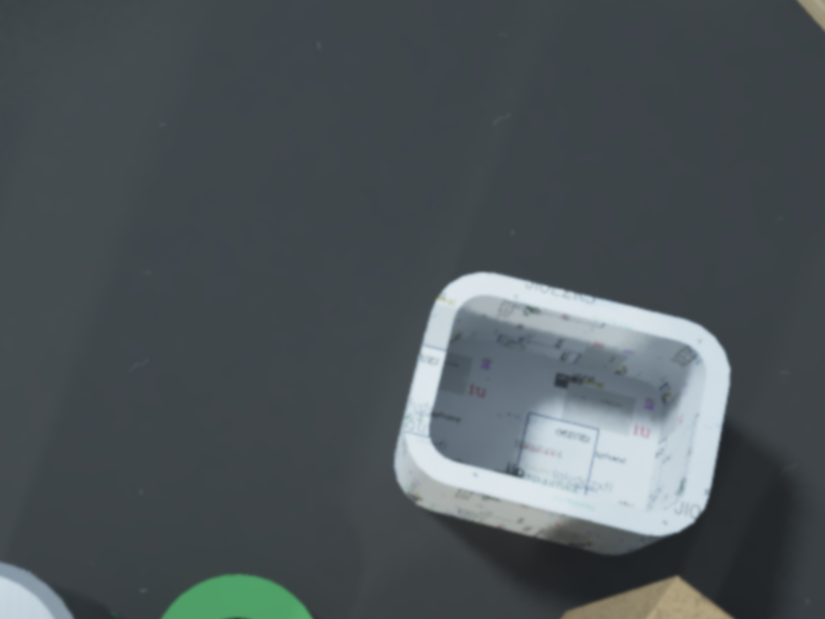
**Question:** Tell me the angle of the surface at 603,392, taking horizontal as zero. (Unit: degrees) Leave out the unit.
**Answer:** 0

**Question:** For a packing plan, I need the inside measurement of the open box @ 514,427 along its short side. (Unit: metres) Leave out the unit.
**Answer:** 0.06

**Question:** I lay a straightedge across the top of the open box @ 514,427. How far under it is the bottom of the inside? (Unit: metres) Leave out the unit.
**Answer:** 0.06

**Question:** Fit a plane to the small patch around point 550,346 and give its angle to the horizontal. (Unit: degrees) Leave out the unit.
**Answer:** 90

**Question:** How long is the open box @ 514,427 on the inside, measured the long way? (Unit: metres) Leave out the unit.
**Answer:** 0.09

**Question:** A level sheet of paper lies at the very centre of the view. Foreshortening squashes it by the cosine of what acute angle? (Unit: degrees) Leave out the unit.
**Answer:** 17

